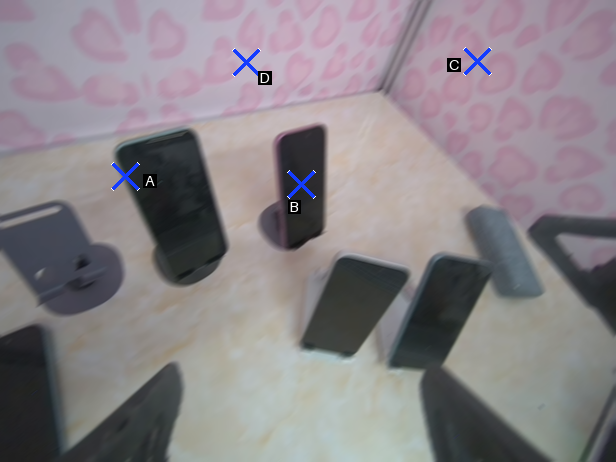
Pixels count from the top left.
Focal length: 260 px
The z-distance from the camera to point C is 22.5 inches.
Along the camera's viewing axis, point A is 8.6 inches out.
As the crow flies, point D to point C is 19.5 inches.
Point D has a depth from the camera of 19.4 inches.
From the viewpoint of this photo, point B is 12.5 inches away.
